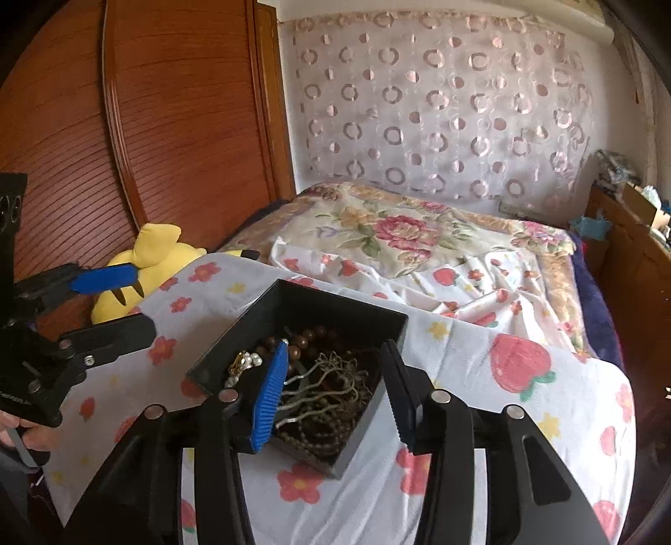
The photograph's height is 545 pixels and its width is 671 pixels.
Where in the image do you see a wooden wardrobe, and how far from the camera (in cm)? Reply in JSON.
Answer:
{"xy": [167, 125], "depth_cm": 62.3}

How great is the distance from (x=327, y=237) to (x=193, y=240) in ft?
1.710

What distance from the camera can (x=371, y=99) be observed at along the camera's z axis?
4.972ft

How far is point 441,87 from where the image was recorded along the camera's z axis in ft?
4.121

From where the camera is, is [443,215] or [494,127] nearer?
[443,215]

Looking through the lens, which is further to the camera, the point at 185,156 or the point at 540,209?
the point at 540,209

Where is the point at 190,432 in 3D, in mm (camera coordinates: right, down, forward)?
(-45, 46, 61)

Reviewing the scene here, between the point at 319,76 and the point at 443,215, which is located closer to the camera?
the point at 443,215

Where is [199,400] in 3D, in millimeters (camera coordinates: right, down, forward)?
(-127, 111, 202)

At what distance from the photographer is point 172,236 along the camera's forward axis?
0.574 meters

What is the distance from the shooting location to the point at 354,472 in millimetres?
150

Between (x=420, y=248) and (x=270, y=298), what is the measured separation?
0.736 m

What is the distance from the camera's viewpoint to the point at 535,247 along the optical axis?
0.807 meters

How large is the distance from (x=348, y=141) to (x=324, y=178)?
40.5 cm

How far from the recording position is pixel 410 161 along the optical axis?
170.4 cm

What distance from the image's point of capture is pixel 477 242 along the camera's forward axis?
2.867 ft

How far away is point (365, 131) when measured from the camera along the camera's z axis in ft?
5.565

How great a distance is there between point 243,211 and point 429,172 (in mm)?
1349
